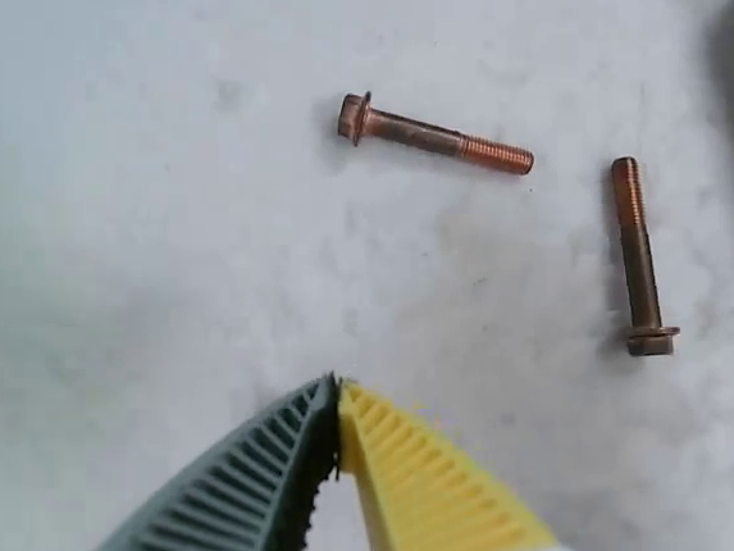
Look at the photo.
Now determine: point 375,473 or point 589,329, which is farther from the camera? Comparing point 589,329 and point 375,473, the more distant object is point 589,329.
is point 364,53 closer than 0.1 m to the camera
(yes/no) No
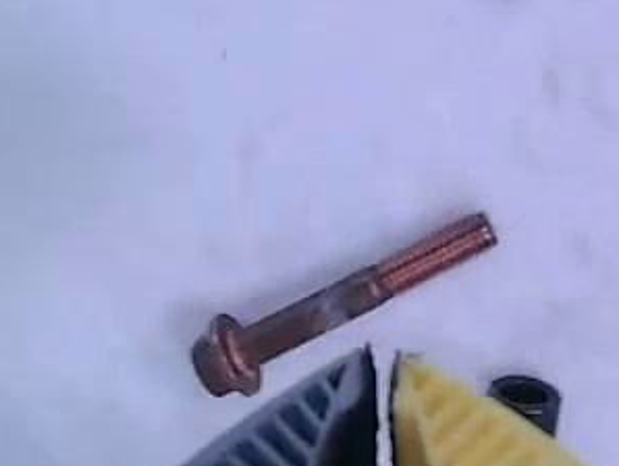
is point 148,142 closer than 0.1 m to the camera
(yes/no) No
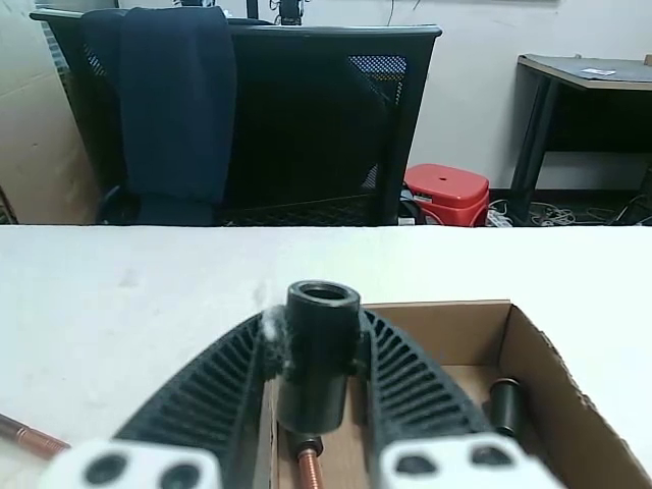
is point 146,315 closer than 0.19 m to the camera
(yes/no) No
